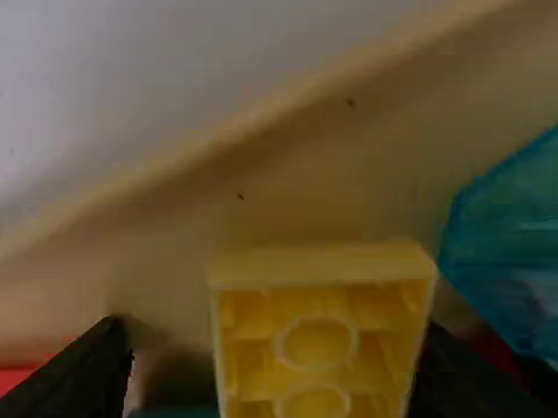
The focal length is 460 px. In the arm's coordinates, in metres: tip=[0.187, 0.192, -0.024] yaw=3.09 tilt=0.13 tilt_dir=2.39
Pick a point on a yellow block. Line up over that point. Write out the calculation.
Yellow block: at (314, 354)
Where the gripper would land: (262, 336)
Gap right in the image ≈ 0.007 m
Gap up in the image ≈ 0.015 m (measured in the arm's xy plane; from this camera angle, the point appears below the landing spot)
Image right, in the arm's axes = (cos(yaw), sin(yaw)) = (cos(3.09), sin(3.09)) = (-0.999, 0.052)
Image up, in the arm's axes = (-sin(yaw), cos(yaw)) = (-0.052, -0.999)
Move = gap right × image right + gap up × image up = 0.007 × (-0.999, 0.052) + 0.015 × (-0.052, -0.999) = (-0.008, -0.015) m
Target = tip + move = (0.187, 0.192) + (-0.008, -0.015) = (0.179, 0.177) m
Distance to move = √((-0.008)² + (-0.015)²) = 0.017 m
Lined up to begin with (within 0.02 m)? 0.017 < 0.02, so yes
